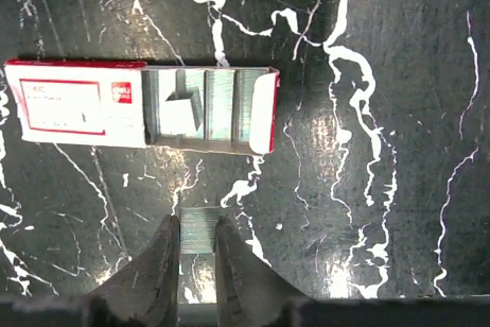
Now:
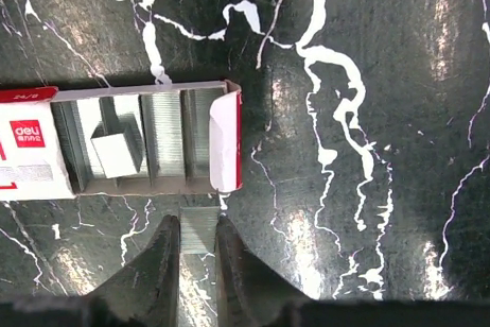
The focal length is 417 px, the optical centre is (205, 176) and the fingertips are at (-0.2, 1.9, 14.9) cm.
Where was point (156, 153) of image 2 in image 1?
[211, 118]
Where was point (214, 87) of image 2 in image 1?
[260, 69]
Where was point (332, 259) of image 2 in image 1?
[344, 230]
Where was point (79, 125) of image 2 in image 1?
[157, 91]
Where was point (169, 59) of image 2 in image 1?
[229, 48]
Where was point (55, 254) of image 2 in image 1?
[121, 200]
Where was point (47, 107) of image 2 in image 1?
[138, 73]
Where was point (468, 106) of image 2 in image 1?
[458, 104]
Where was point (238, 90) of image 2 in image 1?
[277, 72]
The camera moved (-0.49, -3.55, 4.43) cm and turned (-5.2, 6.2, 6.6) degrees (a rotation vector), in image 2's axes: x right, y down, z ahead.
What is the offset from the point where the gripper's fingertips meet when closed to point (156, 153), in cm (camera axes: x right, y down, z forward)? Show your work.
Match in image 1: (211, 118)
Lens distortion: small
With the camera's turn undone = (211, 118) rotated by (5.2, -6.2, -6.6) degrees = (156, 81)
Shift in y = 81 − 153 = -72 px
Pixels from centre = 81 − 176 = -95 px
Depth = (focal length × move down − pixels from centre × move ahead) / shift = (417 × (-3.55) − (-95) × 4.43) / (-72) = (-1480.35 − (-420.85)) / (-72) = -1059.5 / (-72) = 14.7 cm
Right of the camera = (x − centre x) × depth / focal length = (156 − 205) × 14.7 / 417 = -1.7 cm
Down from the camera = (y − centre y) × depth / focal length = (153 − 176) × 14.7 / 417 = -0.8 cm
Offset = (right, down, depth) − fingertips = (-1.7, -0.8, 14.7) − (-0.2, 1.9, 14.9) = (-1.5, -2.7, -0.2) cm
Would closing now pinch that exact spot? no
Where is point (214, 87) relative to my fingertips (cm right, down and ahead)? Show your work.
Match in image 1: (260, 69)
Lens distortion: small
With the camera's turn undone = (260, 69) rotated by (5.2, -6.2, -6.6) degrees = (200, 25)
Shift in y = 25 − 87 = -62 px
Pixels from centre = 25 − 176 = -151 px
Depth = (focal length × move down − pixels from centre × move ahead) / shift = (417 × (-3.55) − (-151) × 4.43) / (-62) = (-1480.35 − (-668.93)) / (-62) = -811.42 / (-62) = 13.1 cm
Right of the camera = (x − centre x) × depth / focal length = (214 − 205) × 13.1 / 417 = 0.3 cm
Down from the camera = (y − centre y) × depth / focal length = (87 − 176) × 13.1 / 417 = -2.8 cm
Offset = (right, down, depth) − fingertips = (0.3, -2.8, 13.1) − (-0.2, 1.9, 14.9) = (0.5, -4.7, -1.8) cm
Would closing now pinch that exact spot? no
